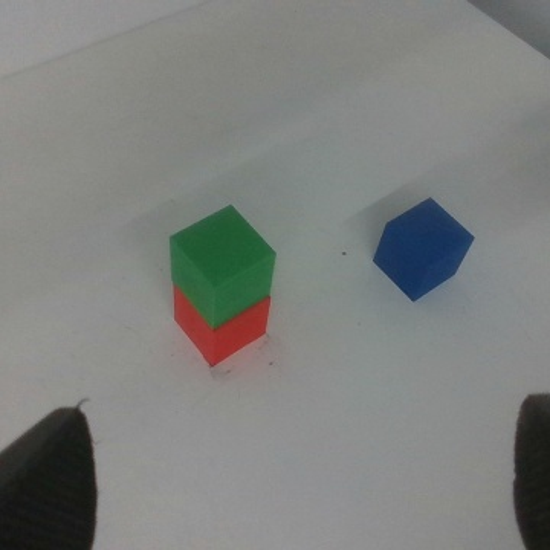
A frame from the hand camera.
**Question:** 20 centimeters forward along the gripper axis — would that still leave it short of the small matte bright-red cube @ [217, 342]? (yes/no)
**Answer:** Yes.

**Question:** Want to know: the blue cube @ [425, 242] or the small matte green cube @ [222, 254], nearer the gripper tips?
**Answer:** The small matte green cube.

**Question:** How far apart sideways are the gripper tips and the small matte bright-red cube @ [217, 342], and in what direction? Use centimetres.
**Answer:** Left by 4.8 centimeters.

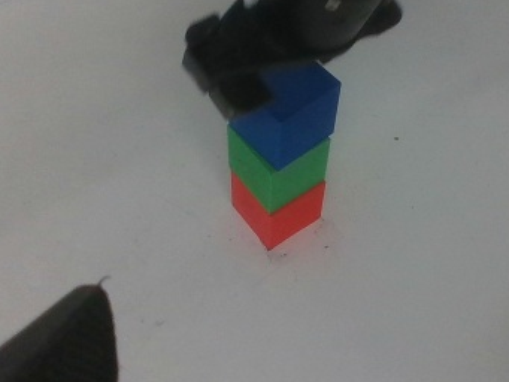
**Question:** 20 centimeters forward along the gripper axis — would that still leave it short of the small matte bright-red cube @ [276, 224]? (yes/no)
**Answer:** Yes.

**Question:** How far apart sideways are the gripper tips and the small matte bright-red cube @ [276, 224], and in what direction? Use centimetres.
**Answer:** Left by 1.9 centimeters.

